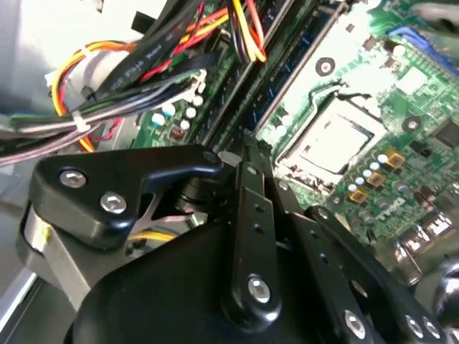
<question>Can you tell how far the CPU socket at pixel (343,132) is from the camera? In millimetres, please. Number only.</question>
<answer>183</answer>
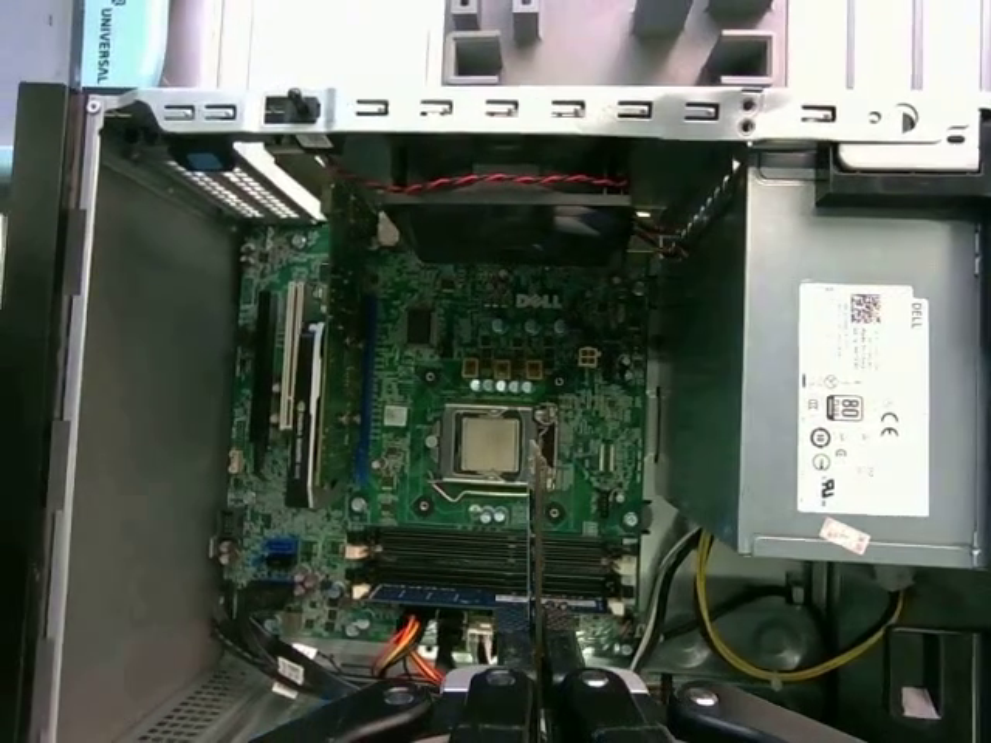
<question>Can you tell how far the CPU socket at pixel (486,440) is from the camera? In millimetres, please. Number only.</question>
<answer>349</answer>
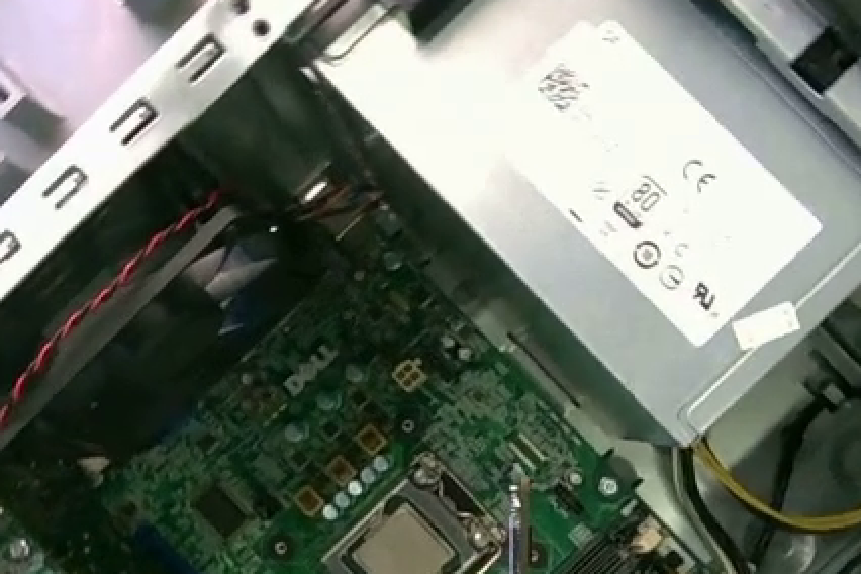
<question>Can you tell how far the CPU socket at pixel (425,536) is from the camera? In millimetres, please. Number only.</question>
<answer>332</answer>
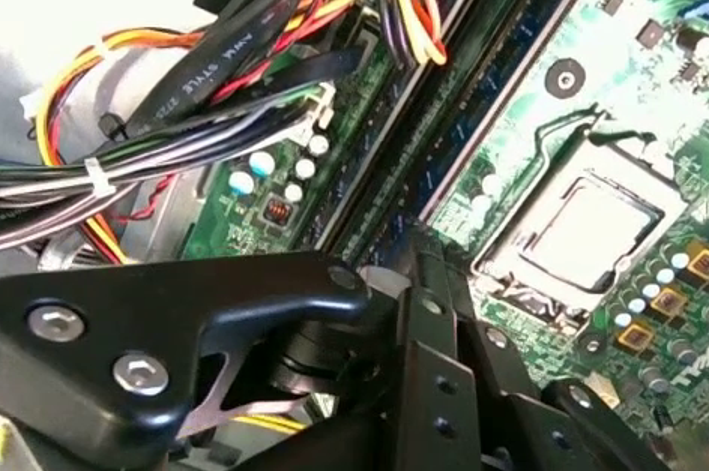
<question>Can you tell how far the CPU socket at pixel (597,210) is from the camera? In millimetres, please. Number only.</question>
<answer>197</answer>
